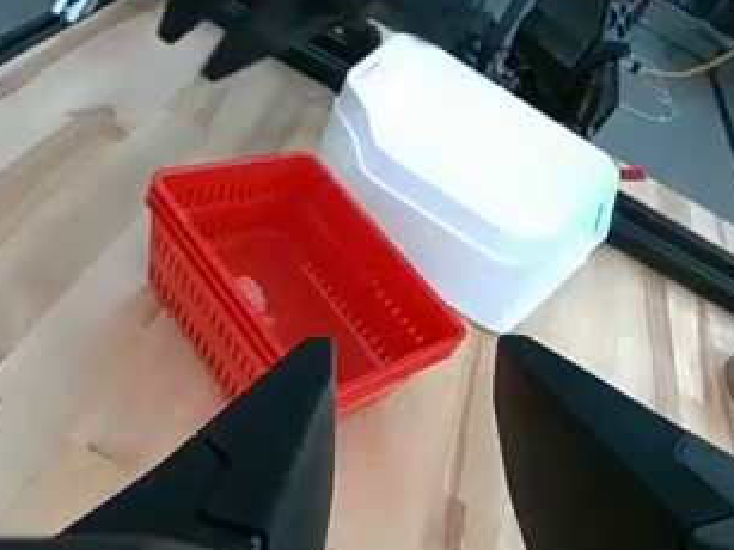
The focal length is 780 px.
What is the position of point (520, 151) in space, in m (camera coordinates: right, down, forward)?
(0.099, -0.080, 0.506)

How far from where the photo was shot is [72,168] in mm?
469

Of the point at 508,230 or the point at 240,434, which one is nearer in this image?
the point at 240,434

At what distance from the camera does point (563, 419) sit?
80mm

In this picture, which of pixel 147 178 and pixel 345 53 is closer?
pixel 147 178

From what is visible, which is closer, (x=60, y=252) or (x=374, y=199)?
(x=60, y=252)

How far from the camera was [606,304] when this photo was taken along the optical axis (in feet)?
2.05

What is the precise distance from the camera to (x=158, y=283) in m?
0.42

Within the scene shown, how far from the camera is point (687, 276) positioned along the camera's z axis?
69.9cm

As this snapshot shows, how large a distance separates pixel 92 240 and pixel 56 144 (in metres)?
0.08

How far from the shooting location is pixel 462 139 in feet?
1.63

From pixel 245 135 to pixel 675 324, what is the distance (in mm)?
381

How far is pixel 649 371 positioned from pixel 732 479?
21.74 inches

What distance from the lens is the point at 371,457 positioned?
41.7 centimetres

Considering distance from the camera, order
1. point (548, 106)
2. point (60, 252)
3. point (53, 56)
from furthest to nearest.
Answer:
point (548, 106)
point (53, 56)
point (60, 252)

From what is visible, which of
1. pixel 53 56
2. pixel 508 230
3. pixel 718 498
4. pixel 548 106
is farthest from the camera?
pixel 548 106

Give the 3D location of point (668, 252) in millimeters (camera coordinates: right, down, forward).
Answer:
(271, -21, 703)

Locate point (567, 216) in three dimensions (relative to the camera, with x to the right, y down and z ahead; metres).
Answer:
(0.126, -0.037, 0.491)

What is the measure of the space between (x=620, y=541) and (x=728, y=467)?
0.45 inches

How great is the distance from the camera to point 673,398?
57.5 cm

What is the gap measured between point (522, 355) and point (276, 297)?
36.7cm

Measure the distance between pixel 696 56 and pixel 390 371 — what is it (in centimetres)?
399.3

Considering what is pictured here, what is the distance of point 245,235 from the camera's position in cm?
47.6
